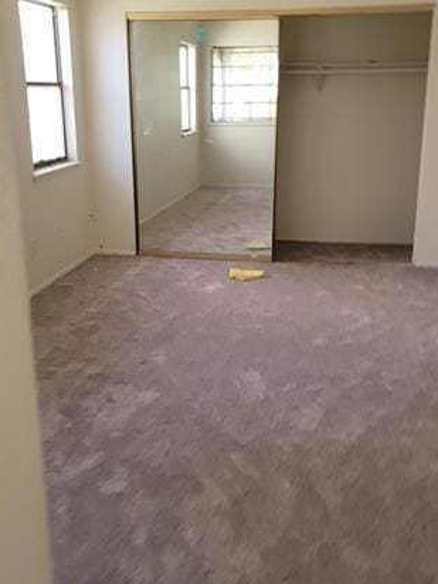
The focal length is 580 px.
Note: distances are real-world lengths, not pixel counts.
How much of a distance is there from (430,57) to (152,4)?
2.28 m

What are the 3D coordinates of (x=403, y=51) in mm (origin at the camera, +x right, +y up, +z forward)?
(1698, 2215, 5205)

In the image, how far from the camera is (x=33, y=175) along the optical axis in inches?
164

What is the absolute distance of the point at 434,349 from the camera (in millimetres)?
3312

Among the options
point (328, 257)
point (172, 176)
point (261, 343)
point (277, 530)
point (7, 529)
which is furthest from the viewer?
point (172, 176)

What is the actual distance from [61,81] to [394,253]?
3.32 m

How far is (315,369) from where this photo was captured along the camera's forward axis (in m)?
3.07

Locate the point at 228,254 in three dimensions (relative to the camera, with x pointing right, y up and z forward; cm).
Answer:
(9, 34, 527)

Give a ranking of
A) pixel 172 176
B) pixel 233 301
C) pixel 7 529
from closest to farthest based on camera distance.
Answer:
pixel 7 529 → pixel 233 301 → pixel 172 176

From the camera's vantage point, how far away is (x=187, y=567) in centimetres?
180

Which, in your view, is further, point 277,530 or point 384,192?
point 384,192

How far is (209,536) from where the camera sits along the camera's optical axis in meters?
1.91

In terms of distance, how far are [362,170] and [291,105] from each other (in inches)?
36.7

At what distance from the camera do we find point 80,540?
1902 mm

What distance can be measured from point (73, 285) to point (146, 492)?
2.64 meters

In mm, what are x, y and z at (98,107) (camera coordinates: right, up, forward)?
(-1051, 1616, 5024)

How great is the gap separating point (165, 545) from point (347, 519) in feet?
2.04

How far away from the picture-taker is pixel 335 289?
4.36 m

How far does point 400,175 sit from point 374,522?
4.19 m

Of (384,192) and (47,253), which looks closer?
(47,253)

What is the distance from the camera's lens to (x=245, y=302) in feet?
13.4

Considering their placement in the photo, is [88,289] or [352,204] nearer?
[88,289]

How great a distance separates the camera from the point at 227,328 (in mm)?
3630
